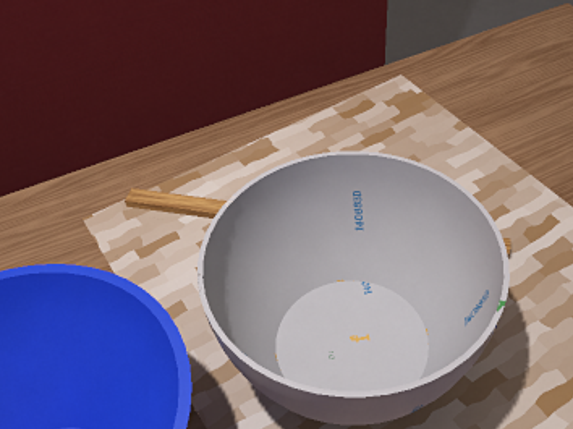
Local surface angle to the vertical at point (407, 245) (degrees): 26
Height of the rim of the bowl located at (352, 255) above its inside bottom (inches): 3
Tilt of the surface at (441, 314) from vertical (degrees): 32
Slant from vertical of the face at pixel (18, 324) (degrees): 31
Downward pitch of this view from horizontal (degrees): 47
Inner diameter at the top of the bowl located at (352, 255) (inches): 5
